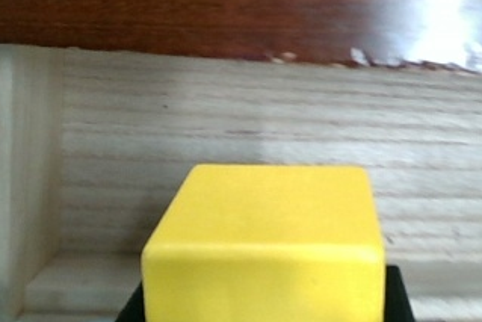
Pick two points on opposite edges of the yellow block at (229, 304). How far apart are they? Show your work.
Real size ≈ 4.9 cm
Opposite edges: (145, 304), (383, 304)
Size in the image = 383 − 145 = 238 px
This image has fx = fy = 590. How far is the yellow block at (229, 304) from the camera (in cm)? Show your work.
Depth = focal length × real size ÷ size in the image = 590 × 4.9 ÷ 238 = 12.1 cm
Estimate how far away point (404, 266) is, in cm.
25.8
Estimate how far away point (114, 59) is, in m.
0.247
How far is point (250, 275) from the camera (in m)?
0.117
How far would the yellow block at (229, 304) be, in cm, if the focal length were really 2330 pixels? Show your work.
Depth = focal length × real size ÷ size in the image = 2330 × 4.9 ÷ 238 = 48.0 cm
